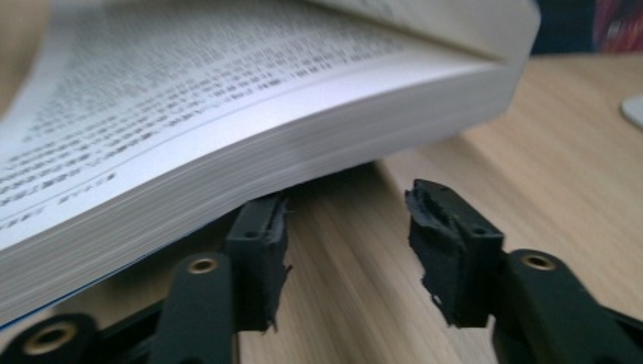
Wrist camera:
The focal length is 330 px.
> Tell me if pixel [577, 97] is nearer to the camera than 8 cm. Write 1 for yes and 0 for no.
0
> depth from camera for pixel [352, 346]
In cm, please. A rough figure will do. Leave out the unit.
11
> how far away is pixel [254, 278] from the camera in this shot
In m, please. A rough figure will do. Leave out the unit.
0.07
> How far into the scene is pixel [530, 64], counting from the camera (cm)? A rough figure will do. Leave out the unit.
20
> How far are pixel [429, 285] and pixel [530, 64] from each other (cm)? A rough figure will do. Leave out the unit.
18
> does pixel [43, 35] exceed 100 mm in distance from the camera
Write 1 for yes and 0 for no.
1
